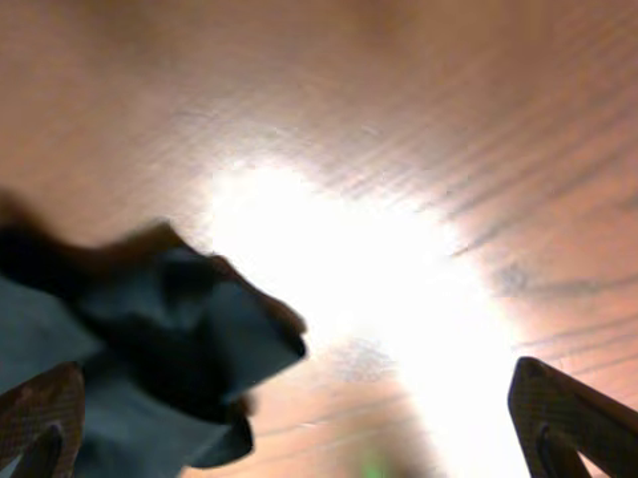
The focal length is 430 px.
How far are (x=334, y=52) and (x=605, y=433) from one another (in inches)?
4.53

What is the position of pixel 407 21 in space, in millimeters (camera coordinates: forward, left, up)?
(129, -26, 65)

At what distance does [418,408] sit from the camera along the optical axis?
9.02 inches

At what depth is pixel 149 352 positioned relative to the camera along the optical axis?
0.615 ft

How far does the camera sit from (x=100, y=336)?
18.1 cm

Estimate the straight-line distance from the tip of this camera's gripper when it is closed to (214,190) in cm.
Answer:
8.7

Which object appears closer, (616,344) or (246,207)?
(246,207)

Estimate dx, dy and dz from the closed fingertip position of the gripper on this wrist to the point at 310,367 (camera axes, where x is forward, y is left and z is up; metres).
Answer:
(0.115, -0.001, -0.028)

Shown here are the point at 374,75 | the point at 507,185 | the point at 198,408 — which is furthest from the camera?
the point at 198,408

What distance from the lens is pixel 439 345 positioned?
8.03 inches

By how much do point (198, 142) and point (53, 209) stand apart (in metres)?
0.06

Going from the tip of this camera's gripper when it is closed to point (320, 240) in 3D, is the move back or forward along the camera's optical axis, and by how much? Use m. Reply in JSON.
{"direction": "forward", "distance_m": 0.075}

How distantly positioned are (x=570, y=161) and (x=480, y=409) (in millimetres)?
139

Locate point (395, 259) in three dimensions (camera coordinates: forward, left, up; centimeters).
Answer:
(17.6, -3.0, -0.8)

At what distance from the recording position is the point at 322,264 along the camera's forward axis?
0.578 ft

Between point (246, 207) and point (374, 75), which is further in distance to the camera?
point (246, 207)

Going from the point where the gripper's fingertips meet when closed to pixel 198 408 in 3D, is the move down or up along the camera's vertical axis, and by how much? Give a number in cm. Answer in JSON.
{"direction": "down", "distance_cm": 4.4}

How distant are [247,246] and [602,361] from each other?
179mm

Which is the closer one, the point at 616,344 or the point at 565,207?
the point at 565,207

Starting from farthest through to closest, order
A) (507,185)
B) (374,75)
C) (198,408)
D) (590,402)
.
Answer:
(198,408)
(507,185)
(374,75)
(590,402)

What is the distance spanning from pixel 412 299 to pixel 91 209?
0.14 meters

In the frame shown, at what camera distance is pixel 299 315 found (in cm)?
19.1

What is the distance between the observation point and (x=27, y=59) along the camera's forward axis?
12.8 centimetres

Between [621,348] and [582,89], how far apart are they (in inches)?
5.22

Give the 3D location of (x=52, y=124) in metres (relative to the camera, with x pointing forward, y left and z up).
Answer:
(0.140, 0.090, 0.039)

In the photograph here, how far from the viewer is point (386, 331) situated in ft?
0.65

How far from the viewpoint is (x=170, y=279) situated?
0.17 metres
